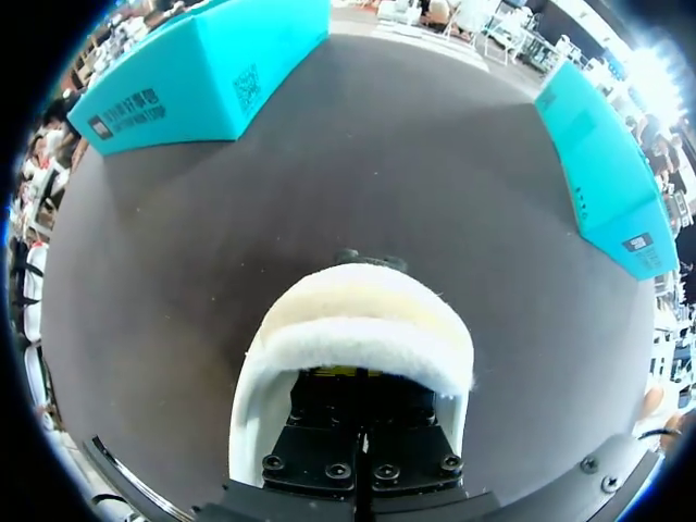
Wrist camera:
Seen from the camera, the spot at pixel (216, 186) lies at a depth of 16.1 cm.
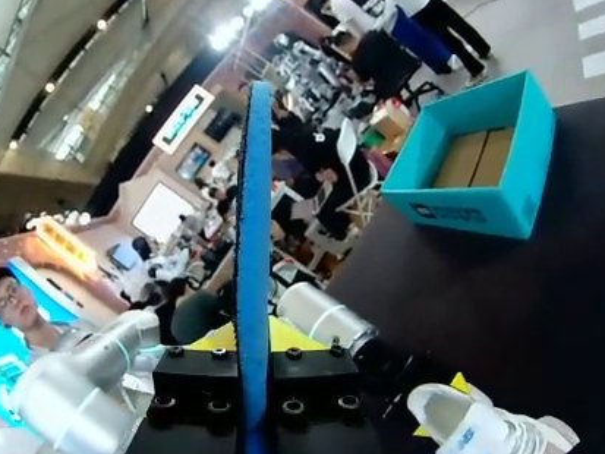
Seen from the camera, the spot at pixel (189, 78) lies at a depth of 608.1 cm.
